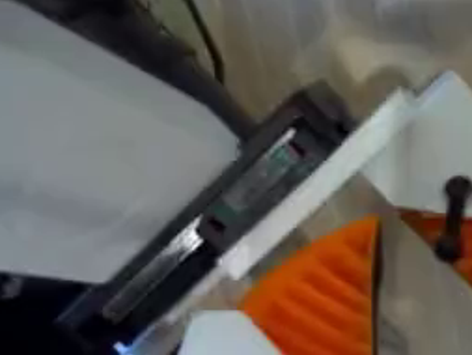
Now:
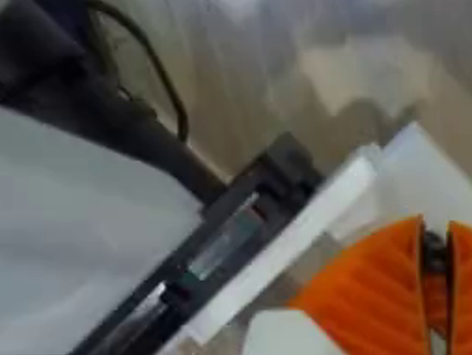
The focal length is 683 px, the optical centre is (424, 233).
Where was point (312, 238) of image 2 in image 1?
[344, 178]
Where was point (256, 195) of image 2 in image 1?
[293, 131]
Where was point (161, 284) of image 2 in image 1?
[197, 218]
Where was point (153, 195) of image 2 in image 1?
[199, 122]
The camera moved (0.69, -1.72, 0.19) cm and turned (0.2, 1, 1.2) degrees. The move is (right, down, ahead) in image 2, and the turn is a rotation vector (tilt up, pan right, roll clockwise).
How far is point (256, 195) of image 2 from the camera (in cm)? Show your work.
In image 1: (293, 131)
Lens distortion: small
Without the rotation = (293, 131) rotated by (-0.2, -1, -1.2) degrees = (279, 136)
Parallax in y = 136 − 195 = -59 px
Pixels from centre = 136 − 233 = -97 px
Depth = (focal length × move down − pixels from centre × move ahead) ÷ parallax = (683 × (-1.72) − (-97) × 0.19) ÷ (-59) = (-1174.76 − (-18.43)) ÷ (-59) = -1156.33 ÷ (-59) = 19.6 cm
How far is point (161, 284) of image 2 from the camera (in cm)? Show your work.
In image 1: (197, 218)
Lens distortion: small
Without the rotation = (197, 218) rotated by (-0.2, -1, -1.2) degrees = (183, 225)
Parallax in y = 225 − 284 = -59 px
Pixels from centre = 225 − 233 = -8 px
Depth = (focal length × move down − pixels from centre × move ahead) ÷ parallax = (683 × (-1.72) − (-8) × 0.19) ÷ (-59) = (-1174.76 − (-1.52)) ÷ (-59) = -1173.24 ÷ (-59) = 19.9 cm
